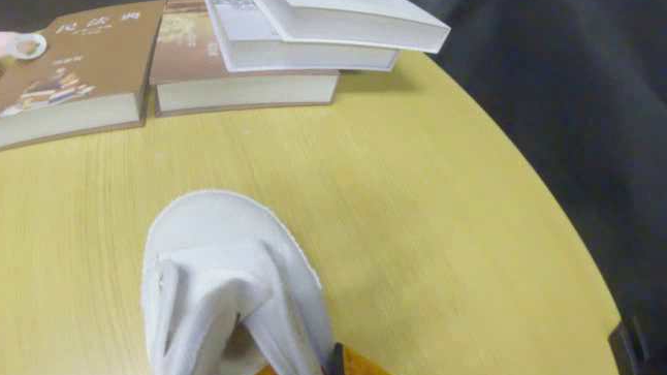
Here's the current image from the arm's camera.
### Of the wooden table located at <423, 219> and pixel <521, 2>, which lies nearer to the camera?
wooden table located at <423, 219>

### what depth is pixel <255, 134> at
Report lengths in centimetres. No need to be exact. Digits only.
28

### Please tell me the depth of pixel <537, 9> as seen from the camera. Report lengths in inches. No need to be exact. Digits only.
23

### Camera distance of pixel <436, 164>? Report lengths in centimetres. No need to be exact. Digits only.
31

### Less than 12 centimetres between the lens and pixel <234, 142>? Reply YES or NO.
NO

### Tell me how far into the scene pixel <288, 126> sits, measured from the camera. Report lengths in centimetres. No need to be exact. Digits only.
30

